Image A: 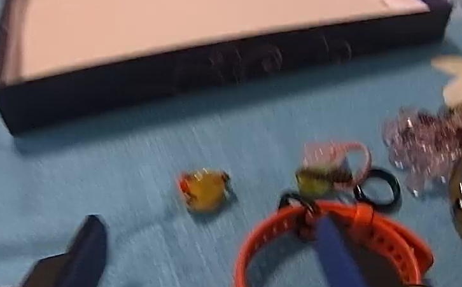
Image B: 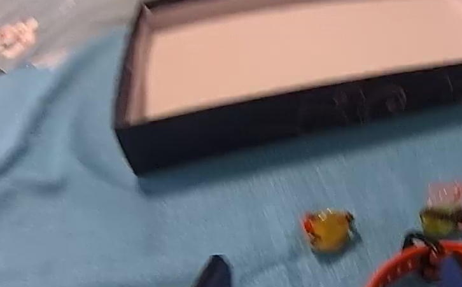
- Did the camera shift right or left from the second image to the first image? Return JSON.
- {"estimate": "right"}
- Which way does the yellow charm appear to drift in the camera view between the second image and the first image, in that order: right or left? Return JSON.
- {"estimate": "left"}
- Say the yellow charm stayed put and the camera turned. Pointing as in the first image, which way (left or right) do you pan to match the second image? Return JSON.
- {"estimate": "left"}
